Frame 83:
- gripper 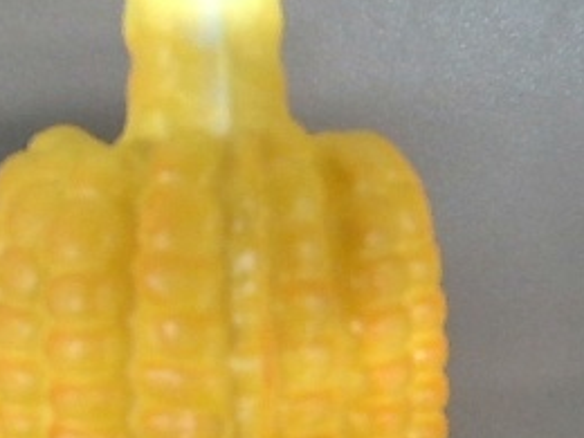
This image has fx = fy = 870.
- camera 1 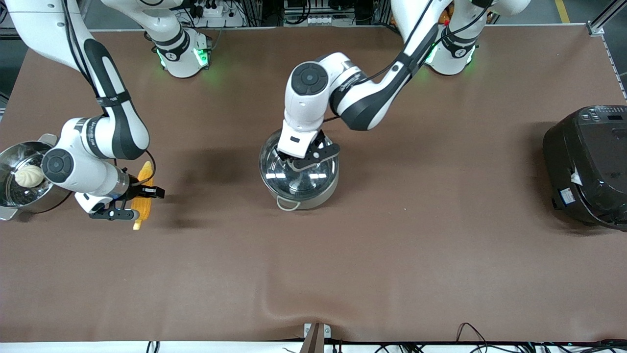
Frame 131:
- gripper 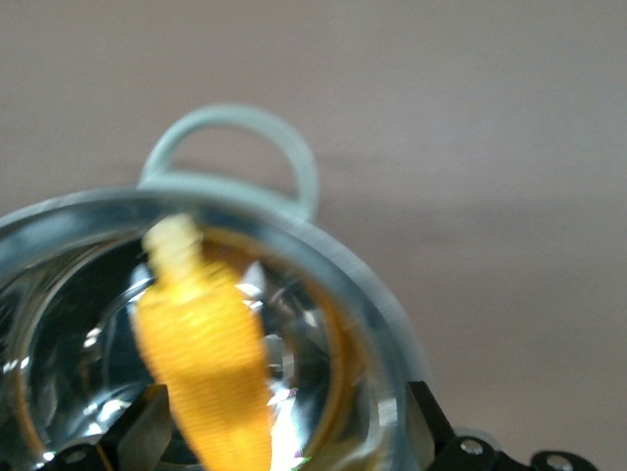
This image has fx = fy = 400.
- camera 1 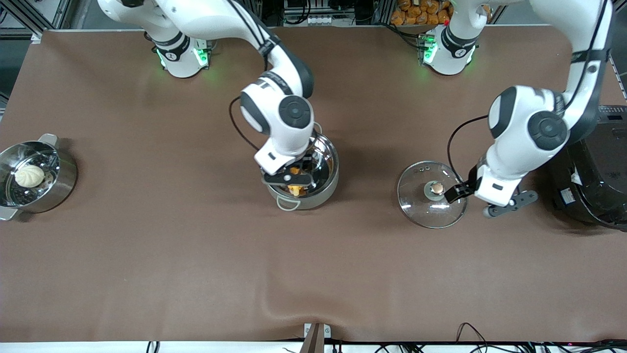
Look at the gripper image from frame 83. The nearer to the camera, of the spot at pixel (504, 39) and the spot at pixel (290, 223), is the spot at pixel (290, 223).
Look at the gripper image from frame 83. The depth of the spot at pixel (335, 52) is 22.2 cm.
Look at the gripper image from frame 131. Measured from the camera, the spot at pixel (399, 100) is 29.6 cm away.
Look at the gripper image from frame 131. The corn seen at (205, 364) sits 18.2 cm from the camera.
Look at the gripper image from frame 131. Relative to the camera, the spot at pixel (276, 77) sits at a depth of 28.1 cm.
